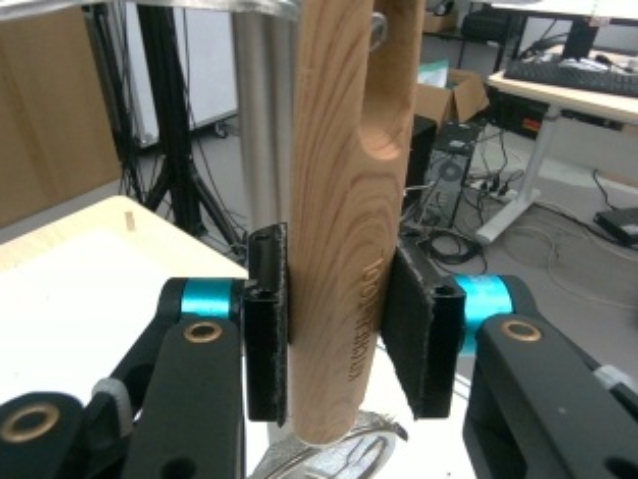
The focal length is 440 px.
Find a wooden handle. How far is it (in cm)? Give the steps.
Location: (343, 288)
Endpoints: (293, 217), (398, 224)
Size in pixels = √((398 − 293)² + (224 − 217)²) = 105 px
Actual size ≈ 2.1 cm
Distance = focal length × actual size / size in pixels = 440 × 2.1 / 105 = 8.8 cm
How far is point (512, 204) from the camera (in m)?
1.82
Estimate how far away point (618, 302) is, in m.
1.47
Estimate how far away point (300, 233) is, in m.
0.09
